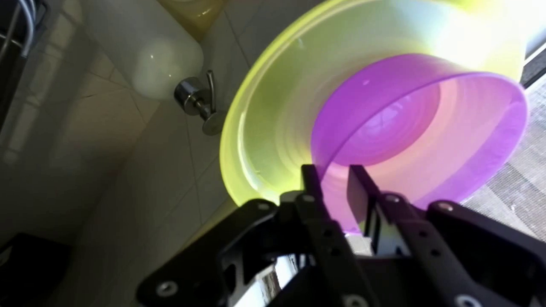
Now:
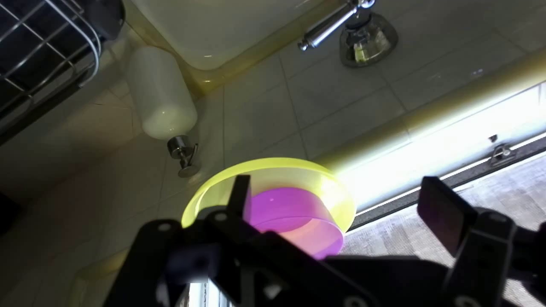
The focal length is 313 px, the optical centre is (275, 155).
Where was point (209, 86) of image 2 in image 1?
[207, 20]
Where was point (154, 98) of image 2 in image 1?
[132, 40]
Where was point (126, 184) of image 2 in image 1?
[154, 178]
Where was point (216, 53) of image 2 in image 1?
out of view
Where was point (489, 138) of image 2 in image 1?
out of view
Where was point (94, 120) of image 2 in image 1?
[93, 118]
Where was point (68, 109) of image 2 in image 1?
[58, 115]
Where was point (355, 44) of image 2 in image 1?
out of view
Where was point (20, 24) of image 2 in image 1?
out of view
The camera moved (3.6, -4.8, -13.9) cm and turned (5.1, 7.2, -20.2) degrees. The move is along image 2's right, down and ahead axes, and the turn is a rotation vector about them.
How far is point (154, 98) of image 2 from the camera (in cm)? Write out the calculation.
In image 1: (132, 40)
Lens distortion: small
Corrected for the turn = (132, 40) rotated by (-5.1, -7.2, 20.2) degrees = (135, 15)
Disparity in y = 15 − 98 = -83 px
Pixels from centre = 15 − 155 = -140 px
Depth = (focal length × move down − pixels from centre × move ahead) ÷ disparity = (313 × (-4.8) − (-140) × (-13.9)) ÷ (-83) = (-1502.4 − 1946) ÷ (-83) = -3448.4 ÷ (-83) = 41.5 cm
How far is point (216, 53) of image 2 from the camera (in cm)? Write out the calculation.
In image 1: out of view, so can't triangulate
Depth ≈ 52.1 cm
